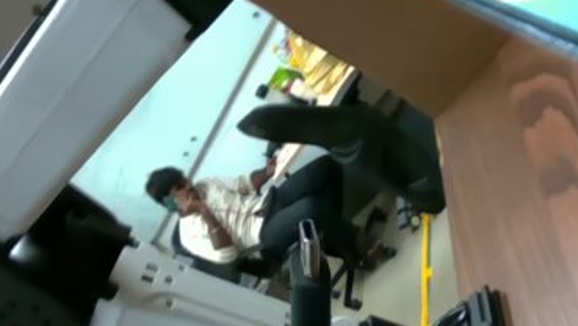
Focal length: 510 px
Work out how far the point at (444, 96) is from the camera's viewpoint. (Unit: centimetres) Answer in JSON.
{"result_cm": 83.2}
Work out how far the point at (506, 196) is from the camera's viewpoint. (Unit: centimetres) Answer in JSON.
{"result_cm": 58.0}
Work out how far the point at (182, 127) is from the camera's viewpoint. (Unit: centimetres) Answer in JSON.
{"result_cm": 308.5}
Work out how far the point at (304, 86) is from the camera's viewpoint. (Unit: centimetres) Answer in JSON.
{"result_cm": 225.0}
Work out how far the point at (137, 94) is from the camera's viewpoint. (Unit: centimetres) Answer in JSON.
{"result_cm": 25.5}
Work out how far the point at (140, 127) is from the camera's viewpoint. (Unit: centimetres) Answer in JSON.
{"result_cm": 311.0}
